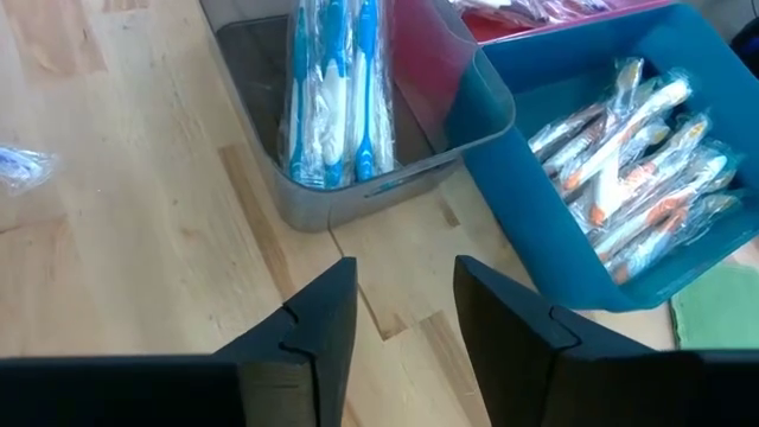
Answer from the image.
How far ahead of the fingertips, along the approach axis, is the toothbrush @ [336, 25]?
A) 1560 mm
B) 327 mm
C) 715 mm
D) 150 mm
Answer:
D) 150 mm
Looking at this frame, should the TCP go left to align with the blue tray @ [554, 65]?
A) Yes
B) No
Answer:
B) No
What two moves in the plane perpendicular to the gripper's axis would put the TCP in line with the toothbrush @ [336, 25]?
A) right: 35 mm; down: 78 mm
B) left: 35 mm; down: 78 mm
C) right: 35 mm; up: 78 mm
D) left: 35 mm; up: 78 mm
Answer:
D) left: 35 mm; up: 78 mm
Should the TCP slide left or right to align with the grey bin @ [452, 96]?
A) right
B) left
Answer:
A) right
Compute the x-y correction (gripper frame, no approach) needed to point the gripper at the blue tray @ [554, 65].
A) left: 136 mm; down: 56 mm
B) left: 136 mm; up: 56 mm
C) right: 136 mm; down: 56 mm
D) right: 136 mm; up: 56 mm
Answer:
D) right: 136 mm; up: 56 mm
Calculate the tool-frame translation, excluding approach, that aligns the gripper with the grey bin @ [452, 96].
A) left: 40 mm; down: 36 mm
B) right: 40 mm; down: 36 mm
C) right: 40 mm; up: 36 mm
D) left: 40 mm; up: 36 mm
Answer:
C) right: 40 mm; up: 36 mm
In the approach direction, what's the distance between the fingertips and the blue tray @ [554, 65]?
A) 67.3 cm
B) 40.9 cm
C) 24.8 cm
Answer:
C) 24.8 cm
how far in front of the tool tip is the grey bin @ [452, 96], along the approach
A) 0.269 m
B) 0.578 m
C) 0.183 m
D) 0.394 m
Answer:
C) 0.183 m
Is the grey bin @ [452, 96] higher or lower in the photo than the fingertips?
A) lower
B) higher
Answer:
B) higher
